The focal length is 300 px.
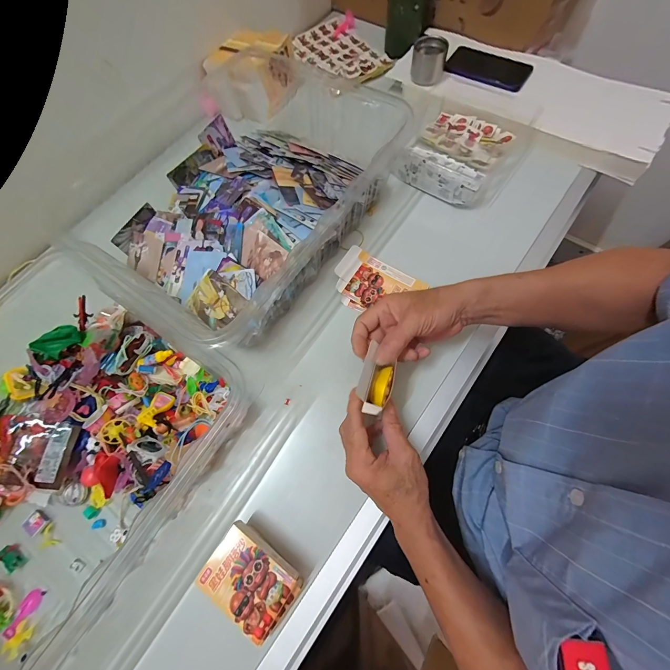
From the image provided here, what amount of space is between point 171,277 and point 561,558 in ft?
1.696

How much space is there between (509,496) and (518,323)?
19.2 centimetres

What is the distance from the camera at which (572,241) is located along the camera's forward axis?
118.9 centimetres

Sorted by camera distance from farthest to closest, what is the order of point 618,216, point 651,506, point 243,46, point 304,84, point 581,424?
point 618,216, point 243,46, point 304,84, point 581,424, point 651,506

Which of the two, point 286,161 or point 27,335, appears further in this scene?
point 286,161

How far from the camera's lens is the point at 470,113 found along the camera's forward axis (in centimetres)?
58.3

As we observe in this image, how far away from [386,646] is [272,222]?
746 millimetres

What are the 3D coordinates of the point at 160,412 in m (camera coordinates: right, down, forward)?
(-0.236, 0.105, 0.404)

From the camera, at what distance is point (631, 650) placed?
15.7cm

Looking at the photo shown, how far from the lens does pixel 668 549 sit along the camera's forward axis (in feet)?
0.519

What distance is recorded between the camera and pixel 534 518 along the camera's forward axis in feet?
0.841

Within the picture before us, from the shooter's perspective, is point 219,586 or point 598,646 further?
point 219,586

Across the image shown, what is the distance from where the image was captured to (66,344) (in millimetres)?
402

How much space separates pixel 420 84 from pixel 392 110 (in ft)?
0.867

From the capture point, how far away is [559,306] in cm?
33.5

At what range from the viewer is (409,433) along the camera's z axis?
1.316ft

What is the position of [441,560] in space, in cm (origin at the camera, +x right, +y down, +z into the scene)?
(10.4, 22.1, 29.3)

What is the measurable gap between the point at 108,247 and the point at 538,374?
0.754 metres

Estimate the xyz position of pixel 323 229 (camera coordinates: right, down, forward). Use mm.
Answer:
(-17, -149, 423)

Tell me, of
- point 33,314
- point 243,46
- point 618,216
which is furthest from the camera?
point 618,216

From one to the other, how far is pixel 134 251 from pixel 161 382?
22.3 centimetres

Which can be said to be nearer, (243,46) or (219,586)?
(219,586)

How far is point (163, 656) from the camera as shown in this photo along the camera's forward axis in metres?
0.484
